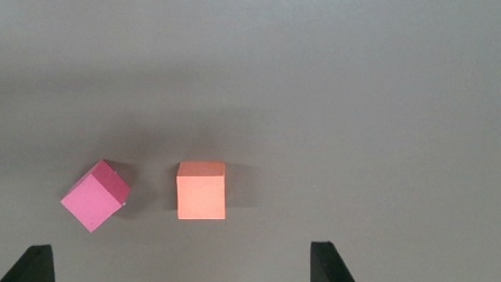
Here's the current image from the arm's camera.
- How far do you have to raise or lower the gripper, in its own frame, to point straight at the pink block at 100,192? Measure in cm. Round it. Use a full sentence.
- The up/down move of the end effector in its own frame that lines it up with the pink block at 100,192 is 12 centimeters down.
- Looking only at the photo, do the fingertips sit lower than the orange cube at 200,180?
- Yes.
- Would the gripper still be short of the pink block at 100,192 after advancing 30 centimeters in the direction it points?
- Yes
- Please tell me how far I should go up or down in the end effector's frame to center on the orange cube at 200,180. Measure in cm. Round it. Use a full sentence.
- The up/down move of the end effector in its own frame that lines it up with the orange cube at 200,180 is 10 centimeters down.
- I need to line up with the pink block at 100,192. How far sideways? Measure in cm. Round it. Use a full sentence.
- The lateral offset of the pink block at 100,192 from the gripper fingertips is 13 centimeters left.
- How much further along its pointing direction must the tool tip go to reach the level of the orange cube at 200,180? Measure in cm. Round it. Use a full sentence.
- In the pointing direction, the distance still to close between the jaws and the orange cube at 200,180 is 39 centimeters.
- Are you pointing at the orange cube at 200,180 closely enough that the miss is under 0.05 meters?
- No
